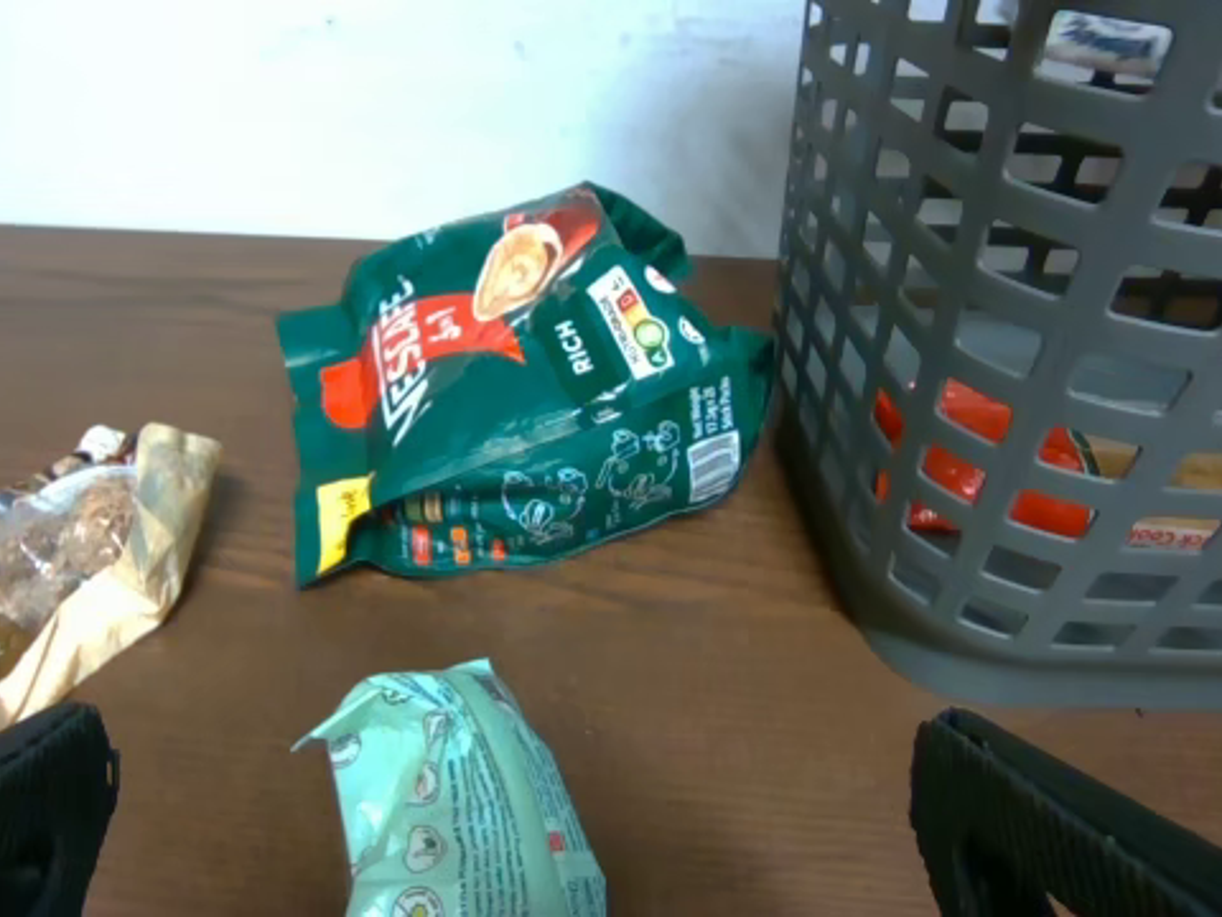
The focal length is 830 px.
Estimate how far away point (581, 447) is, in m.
0.310
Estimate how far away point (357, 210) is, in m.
0.603
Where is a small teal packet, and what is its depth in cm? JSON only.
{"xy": [467, 844], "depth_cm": 20.1}
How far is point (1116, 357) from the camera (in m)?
0.205
